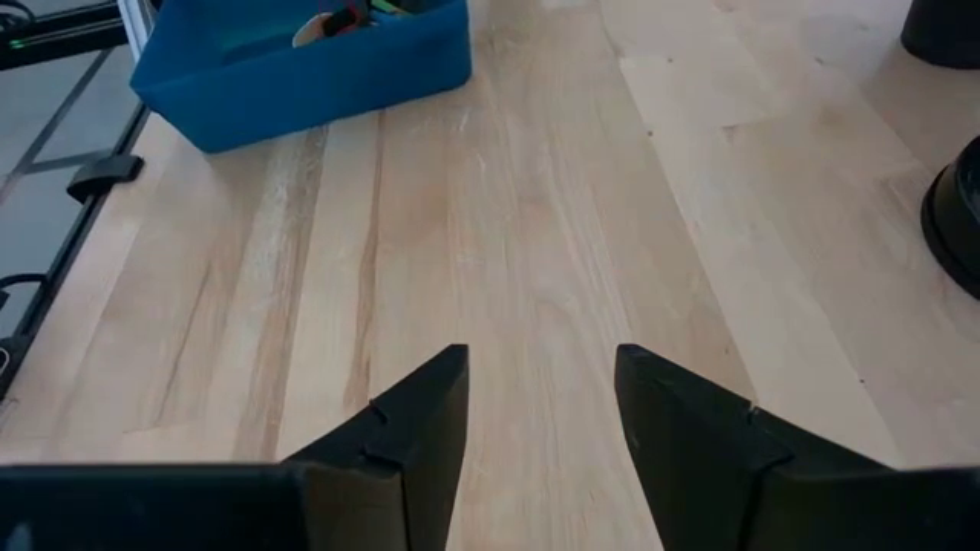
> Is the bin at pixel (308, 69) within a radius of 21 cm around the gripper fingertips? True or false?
False
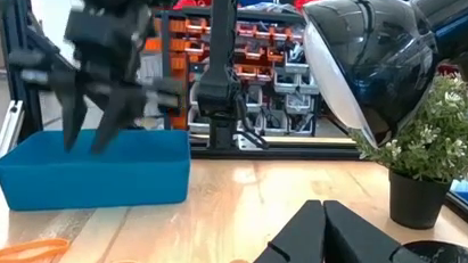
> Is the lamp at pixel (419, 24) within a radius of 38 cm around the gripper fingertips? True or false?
True
